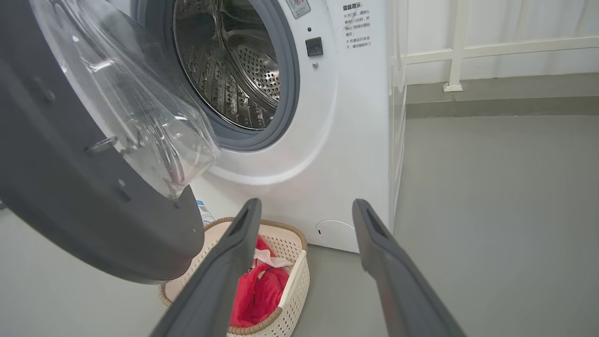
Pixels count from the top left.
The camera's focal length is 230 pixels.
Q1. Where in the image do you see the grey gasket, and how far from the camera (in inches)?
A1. column 287, row 93, 13.7 inches

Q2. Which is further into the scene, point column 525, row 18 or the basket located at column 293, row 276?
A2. point column 525, row 18

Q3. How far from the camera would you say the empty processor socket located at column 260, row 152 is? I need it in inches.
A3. Not in this picture.

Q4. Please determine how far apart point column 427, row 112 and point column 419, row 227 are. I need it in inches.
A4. 21.2

